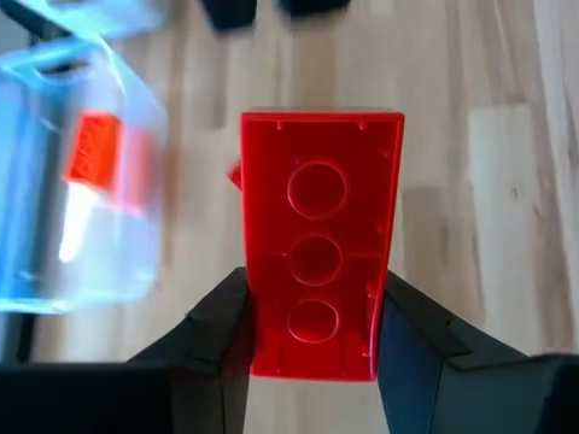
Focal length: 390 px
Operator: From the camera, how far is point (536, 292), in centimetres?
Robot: ~22.9 cm
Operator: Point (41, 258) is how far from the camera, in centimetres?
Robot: ~35.2 cm
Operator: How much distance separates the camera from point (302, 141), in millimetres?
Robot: ~78 mm
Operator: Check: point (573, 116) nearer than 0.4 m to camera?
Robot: yes
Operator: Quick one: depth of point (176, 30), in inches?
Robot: ~14.3 in
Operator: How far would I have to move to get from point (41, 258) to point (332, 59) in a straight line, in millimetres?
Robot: ~312 mm
